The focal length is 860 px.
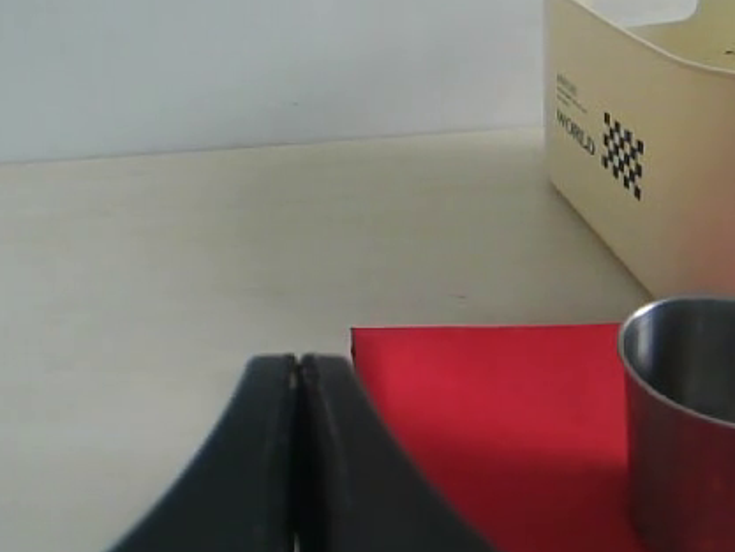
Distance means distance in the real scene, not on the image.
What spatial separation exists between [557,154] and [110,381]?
1.026 ft

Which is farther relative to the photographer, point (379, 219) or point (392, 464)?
point (379, 219)

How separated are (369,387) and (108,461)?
0.404 ft

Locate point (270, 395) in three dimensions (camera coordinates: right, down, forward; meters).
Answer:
(-0.011, 0.014, 0.103)

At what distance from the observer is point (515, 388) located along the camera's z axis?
1.350ft

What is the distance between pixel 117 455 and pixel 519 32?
42.1 cm

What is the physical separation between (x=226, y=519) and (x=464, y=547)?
20 millimetres

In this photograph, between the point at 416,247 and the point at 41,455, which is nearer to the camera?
the point at 41,455

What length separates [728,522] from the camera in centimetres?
31.4

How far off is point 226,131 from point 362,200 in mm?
144

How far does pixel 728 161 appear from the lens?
15.55 inches

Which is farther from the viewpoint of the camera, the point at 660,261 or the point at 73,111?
the point at 73,111

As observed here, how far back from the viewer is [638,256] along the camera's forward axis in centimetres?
48.6

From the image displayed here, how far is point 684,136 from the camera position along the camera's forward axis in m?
0.41

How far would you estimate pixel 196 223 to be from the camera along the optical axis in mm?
576

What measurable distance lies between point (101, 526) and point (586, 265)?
299 mm

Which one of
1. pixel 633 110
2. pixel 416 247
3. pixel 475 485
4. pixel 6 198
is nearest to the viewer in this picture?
pixel 475 485

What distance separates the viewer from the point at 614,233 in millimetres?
510

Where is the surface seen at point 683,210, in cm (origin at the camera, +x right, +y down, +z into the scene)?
(15.1, -3.2, 43.2)

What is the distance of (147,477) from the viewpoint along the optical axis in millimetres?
387

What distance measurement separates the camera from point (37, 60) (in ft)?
2.05

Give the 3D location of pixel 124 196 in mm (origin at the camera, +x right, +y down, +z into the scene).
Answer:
(-175, -57, 612)

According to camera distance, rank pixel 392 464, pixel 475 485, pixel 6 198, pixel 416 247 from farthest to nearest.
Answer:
pixel 6 198, pixel 416 247, pixel 475 485, pixel 392 464
